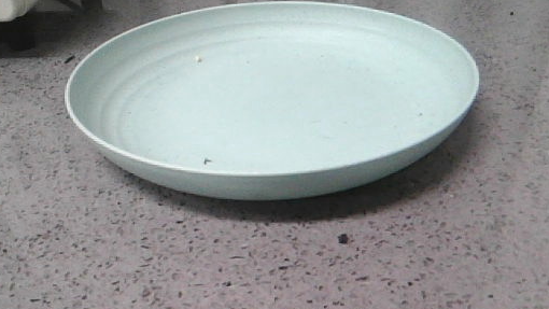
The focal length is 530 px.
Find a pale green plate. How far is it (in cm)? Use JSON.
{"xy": [271, 93], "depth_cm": 29.6}
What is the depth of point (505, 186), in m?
0.22
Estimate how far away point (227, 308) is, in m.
0.18
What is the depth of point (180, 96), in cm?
29.5
